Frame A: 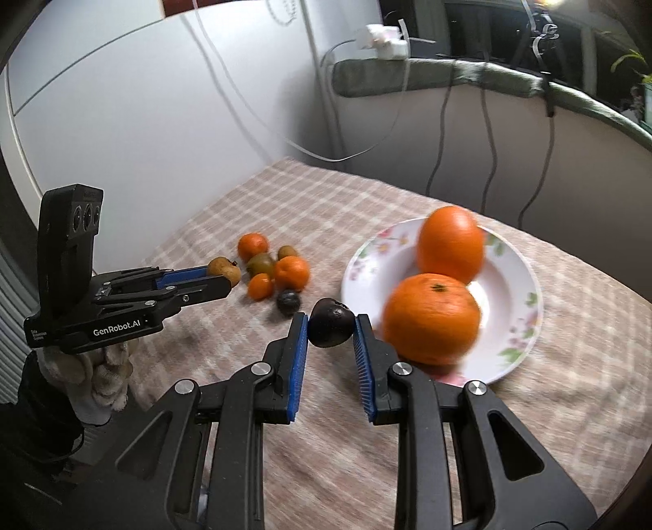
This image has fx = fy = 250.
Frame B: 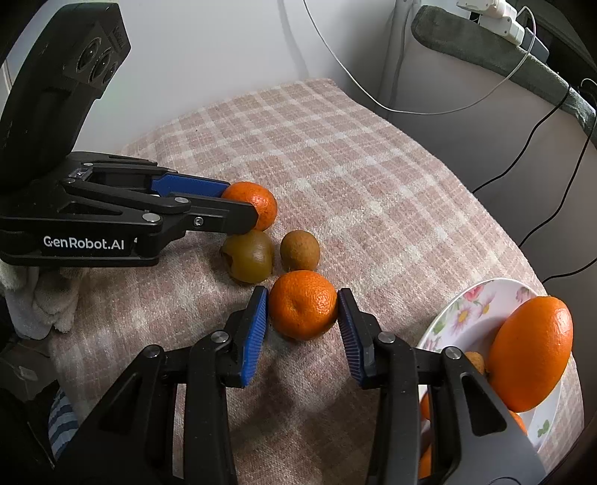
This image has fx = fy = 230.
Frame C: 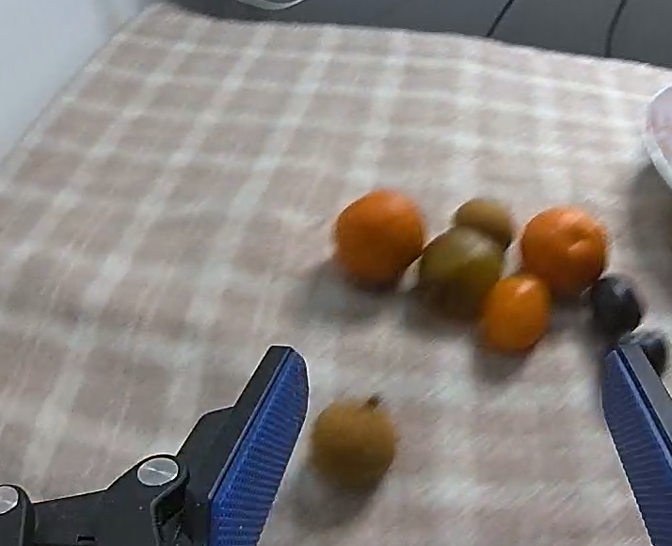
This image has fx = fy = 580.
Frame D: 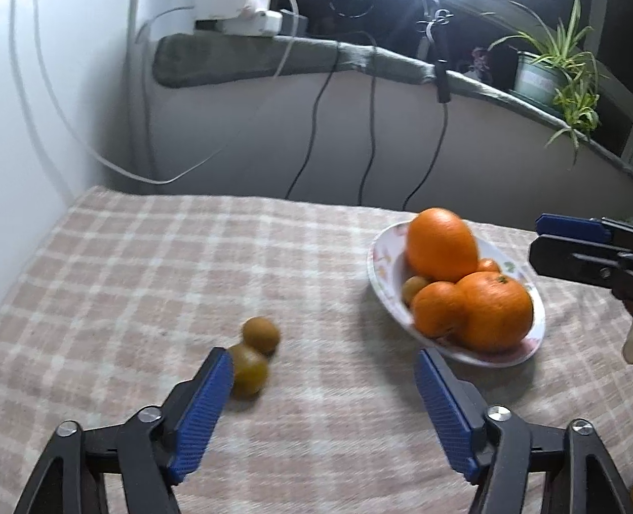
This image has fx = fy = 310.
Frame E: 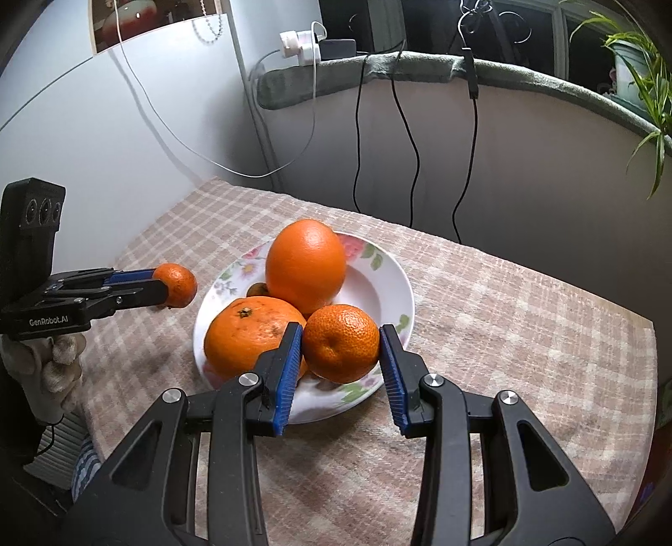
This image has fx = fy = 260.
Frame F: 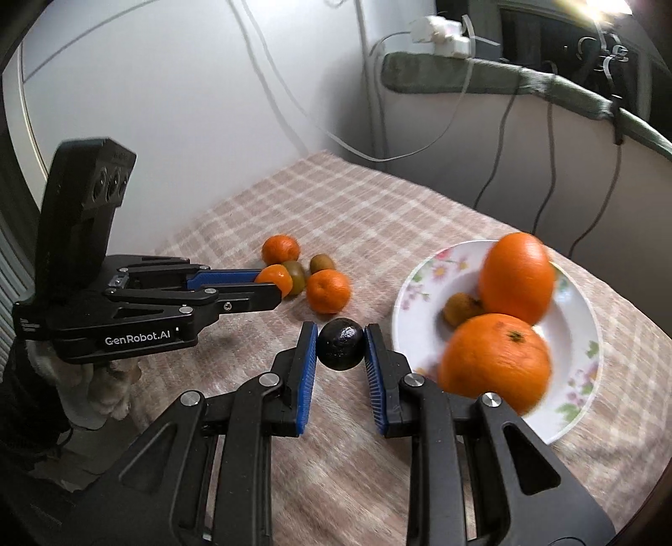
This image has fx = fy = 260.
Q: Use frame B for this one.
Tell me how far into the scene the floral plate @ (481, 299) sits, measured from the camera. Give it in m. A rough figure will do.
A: 0.11
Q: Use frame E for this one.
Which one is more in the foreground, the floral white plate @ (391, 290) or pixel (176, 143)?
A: floral white plate @ (391, 290)
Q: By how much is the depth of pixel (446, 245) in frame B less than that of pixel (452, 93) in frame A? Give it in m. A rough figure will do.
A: 0.15
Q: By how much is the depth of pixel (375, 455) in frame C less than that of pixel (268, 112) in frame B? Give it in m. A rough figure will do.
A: 0.09
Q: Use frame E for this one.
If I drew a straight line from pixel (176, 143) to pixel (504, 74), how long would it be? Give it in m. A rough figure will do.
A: 0.58
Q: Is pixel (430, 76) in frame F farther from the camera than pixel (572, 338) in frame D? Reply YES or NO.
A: YES.
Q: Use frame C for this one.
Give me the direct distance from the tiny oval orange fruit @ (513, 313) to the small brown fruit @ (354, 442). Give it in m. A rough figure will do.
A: 0.08
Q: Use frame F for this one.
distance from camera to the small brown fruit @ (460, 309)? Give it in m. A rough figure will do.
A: 0.17
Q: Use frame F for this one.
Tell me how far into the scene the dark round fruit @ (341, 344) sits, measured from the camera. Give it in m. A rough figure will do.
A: 0.11
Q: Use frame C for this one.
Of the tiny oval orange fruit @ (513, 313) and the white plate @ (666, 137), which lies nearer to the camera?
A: tiny oval orange fruit
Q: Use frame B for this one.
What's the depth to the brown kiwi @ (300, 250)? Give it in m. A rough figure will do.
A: 0.14
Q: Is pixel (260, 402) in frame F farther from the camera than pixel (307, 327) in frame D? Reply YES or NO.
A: NO.
